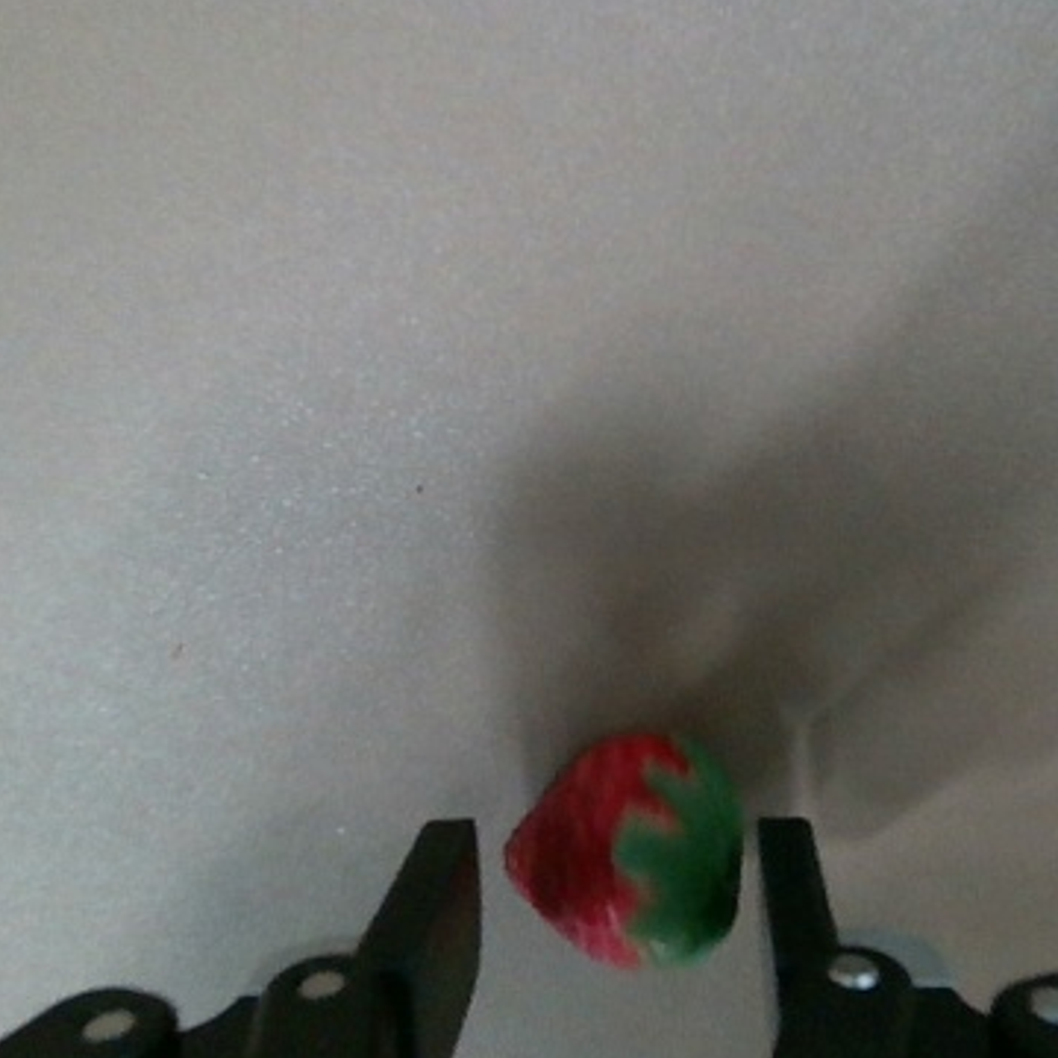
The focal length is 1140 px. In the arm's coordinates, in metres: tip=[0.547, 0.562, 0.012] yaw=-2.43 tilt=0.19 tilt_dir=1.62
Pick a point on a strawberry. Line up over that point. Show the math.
Strawberry: pixel (621, 856)
Spot straight below the gripper: (617, 871)
Offset right in the picture ≈ 0.003 m
Offset up in the picture ≈ 0.011 m
Picture right, in the arm's axes = (cos(yaw), sin(yaw)) = (cos(-2.43), sin(-2.43)) = (-0.757, -0.653)
Picture up, in the arm's axes = (-sin(yaw), cos(yaw)) = (0.653, -0.757)
Move = offset right × picture right + offset up × picture up = 0.003 × (-0.757, -0.653) + 0.011 × (0.653, -0.757) = (0.005, -0.010) m
New position = tip + move = (0.547, 0.562) + (0.005, -0.010) = (0.552, 0.552) m
Length of the move = √(0.005² + (-0.010)²) = 0.011 m
Lined up before moving (within 0.02 m)? 0.011 < 0.02, so yes
